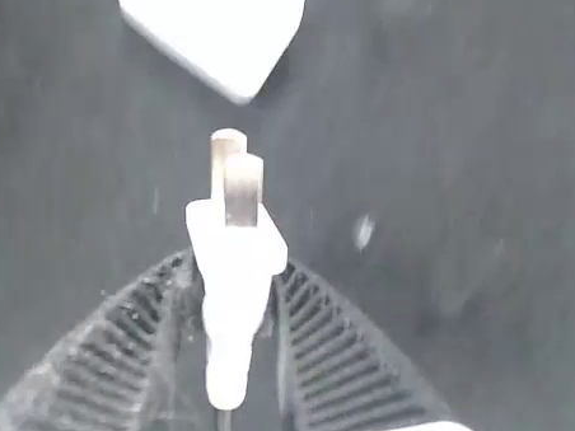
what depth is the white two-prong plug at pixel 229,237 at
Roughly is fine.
0.11 m.
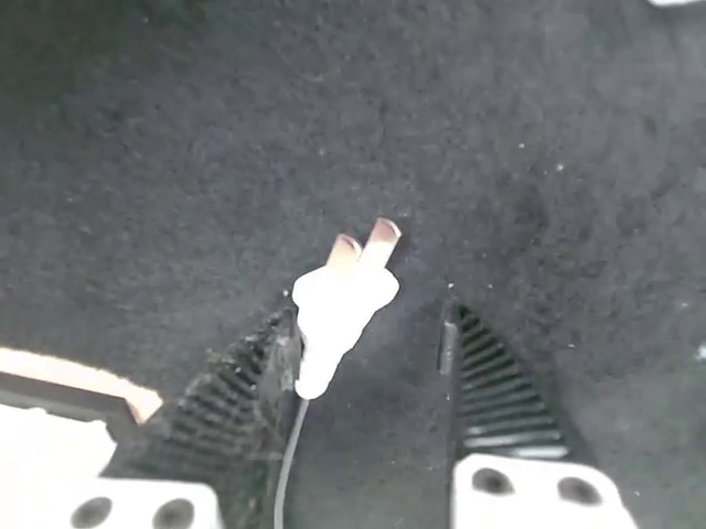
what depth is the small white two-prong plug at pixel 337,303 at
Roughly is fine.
0.12 m.
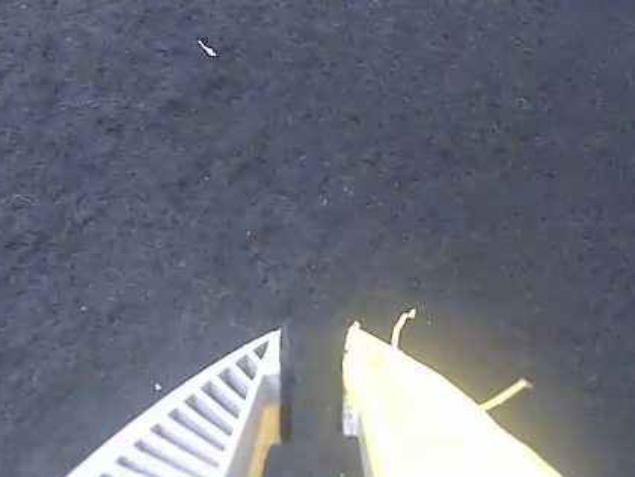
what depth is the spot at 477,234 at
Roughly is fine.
0.22 m.
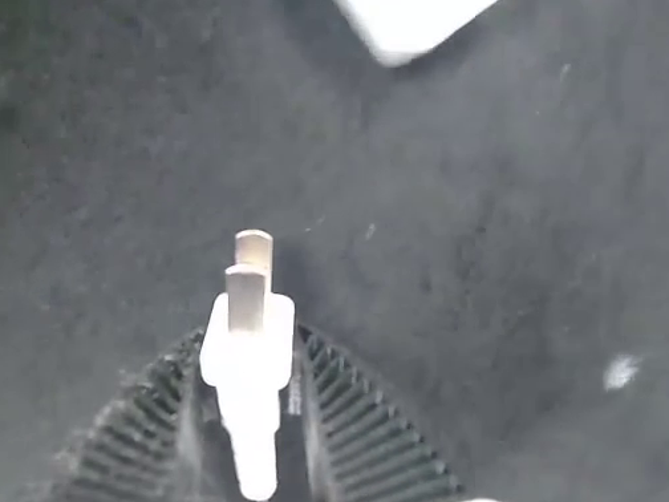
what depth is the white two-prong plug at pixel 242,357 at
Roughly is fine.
0.11 m.
